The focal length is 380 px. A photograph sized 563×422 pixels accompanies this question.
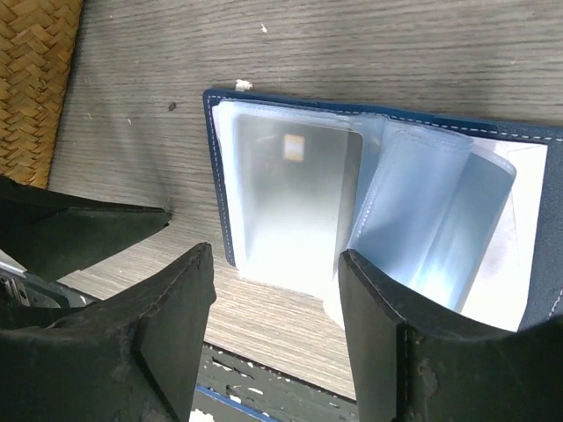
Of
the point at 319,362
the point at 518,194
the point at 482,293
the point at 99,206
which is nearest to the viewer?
the point at 518,194

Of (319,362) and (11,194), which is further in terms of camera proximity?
(319,362)

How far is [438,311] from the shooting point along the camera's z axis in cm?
8.4

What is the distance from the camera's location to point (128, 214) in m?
0.213

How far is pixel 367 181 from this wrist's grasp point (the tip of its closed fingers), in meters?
0.047

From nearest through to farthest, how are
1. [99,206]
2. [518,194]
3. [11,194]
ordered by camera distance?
[518,194]
[11,194]
[99,206]

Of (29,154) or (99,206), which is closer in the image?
(99,206)

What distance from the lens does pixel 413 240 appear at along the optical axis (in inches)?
5.48

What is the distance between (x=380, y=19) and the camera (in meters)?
0.130

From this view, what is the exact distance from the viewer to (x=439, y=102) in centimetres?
13.3

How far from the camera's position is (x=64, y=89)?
0.221 m

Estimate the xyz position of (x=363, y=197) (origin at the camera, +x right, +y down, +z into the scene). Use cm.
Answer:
(3.3, -0.5, 15.3)

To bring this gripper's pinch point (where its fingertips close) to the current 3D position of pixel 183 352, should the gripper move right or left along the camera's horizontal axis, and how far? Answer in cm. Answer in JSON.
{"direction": "left", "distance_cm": 2.5}

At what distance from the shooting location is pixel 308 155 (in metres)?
0.155

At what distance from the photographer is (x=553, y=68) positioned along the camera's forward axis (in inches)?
4.45

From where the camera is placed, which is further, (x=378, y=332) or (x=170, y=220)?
(x=170, y=220)

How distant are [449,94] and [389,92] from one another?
0.021 metres

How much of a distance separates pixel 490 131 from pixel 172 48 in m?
0.140

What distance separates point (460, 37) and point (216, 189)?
0.426 ft

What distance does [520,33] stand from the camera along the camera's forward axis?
0.371ft

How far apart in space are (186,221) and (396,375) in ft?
0.590

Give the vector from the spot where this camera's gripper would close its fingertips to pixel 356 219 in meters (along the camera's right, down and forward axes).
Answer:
(0.034, -0.014, 0.009)

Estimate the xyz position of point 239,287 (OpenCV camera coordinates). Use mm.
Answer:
(-26, 48, 239)

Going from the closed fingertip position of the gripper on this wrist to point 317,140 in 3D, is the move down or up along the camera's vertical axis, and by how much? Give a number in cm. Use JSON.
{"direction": "up", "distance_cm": 4.5}

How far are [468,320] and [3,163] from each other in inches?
10.30

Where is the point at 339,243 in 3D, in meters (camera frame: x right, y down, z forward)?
(0.026, 0.015, 0.170)

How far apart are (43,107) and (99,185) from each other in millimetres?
63
